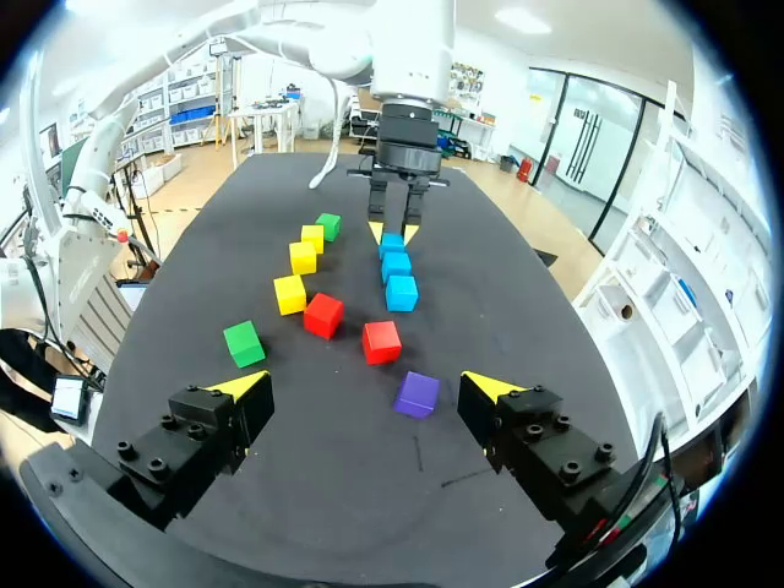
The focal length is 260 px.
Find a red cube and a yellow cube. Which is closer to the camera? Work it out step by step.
Red cube: pixel (382, 346), depth ≈ 23.2 cm
Yellow cube: pixel (289, 288), depth ≈ 26.5 cm
Comparison: 23.2 < 26.5
Closer to the camera: red cube
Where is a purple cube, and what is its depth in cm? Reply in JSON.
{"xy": [418, 397], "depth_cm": 19.8}
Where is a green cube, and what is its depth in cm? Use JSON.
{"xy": [246, 349], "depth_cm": 20.6}
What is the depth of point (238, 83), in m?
2.850
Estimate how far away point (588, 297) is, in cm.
117.5
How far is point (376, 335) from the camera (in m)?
0.239
